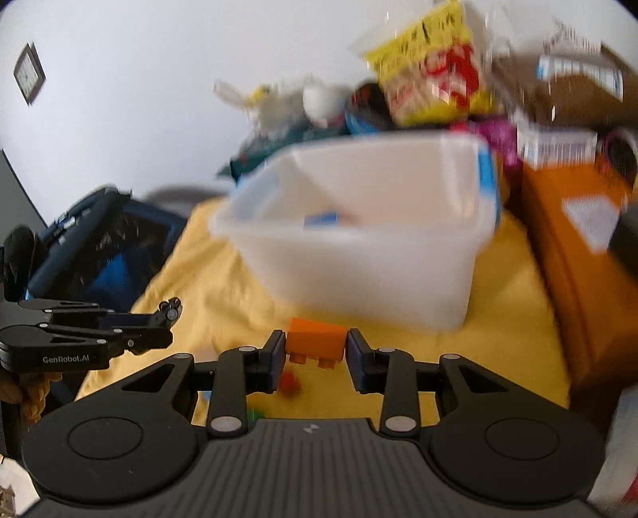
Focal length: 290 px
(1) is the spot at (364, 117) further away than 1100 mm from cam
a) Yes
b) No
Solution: b
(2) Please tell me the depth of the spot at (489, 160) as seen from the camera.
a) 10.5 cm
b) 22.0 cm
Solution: b
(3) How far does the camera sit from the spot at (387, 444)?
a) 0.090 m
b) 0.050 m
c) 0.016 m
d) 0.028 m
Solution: b
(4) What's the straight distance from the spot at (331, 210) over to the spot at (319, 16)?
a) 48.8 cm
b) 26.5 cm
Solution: a
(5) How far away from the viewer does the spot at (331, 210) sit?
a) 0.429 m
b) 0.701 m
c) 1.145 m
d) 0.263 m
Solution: a
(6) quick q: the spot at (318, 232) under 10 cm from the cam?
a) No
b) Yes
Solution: a
